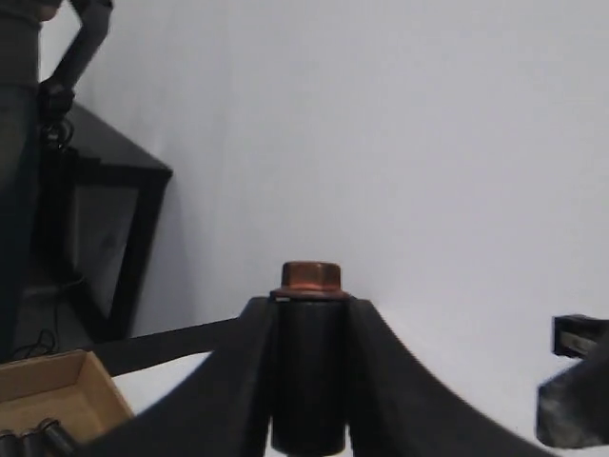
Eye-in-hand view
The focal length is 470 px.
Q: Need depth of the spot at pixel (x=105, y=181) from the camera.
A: Roughly 129.0 cm.
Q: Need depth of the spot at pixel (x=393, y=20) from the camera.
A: Roughly 84.2 cm.
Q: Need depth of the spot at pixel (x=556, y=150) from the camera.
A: Roughly 66.6 cm.
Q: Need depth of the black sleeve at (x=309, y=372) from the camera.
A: Roughly 10.7 cm.
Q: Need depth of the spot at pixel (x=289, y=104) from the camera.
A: Roughly 106.2 cm.
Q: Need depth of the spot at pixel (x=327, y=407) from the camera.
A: Roughly 10.6 cm.
